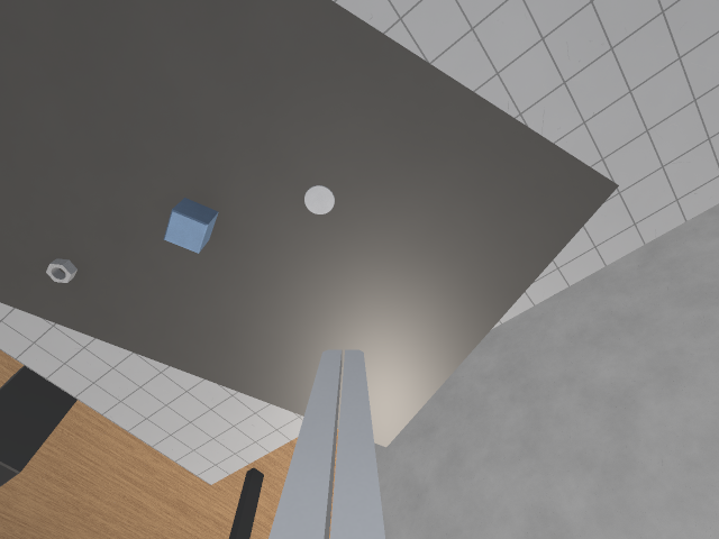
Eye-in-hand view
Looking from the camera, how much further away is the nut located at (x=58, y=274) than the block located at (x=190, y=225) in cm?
5.2 centimeters farther.

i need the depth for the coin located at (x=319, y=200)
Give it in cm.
I'd say 34.8 centimeters.

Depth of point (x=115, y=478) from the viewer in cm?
Point (x=115, y=478) sits about 165.5 centimeters away.

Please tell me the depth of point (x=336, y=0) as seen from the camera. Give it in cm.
28.0 centimeters or so.

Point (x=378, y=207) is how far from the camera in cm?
About 35.2 centimeters.

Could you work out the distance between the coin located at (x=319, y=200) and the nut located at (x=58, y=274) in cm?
Best guess: 25.5 centimeters.

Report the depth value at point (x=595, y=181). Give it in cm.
Roughly 34.0 centimeters.

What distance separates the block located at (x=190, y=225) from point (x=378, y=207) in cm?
That's roughly 15.4 centimeters.

